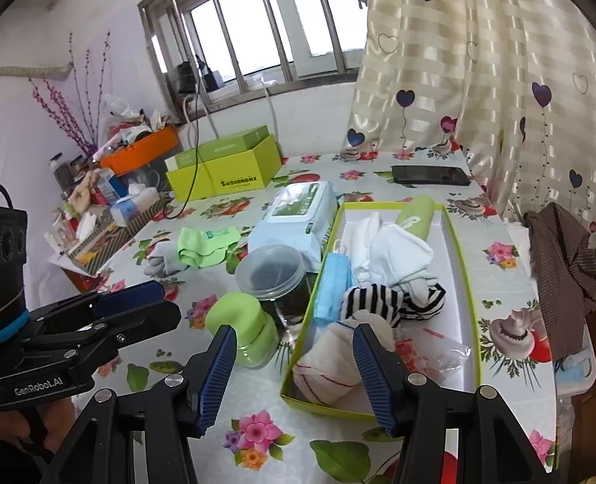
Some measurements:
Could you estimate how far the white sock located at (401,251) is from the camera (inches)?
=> About 8.4 in from the camera.
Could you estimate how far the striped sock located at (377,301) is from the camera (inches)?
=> About 7.9 in from the camera.
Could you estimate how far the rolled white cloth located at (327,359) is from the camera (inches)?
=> About 6.5 in from the camera.
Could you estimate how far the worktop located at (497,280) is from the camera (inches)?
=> About 9.2 in from the camera.
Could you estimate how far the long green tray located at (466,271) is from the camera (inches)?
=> About 8.5 in from the camera.
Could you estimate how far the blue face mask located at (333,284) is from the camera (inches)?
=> About 9.6 in from the camera.
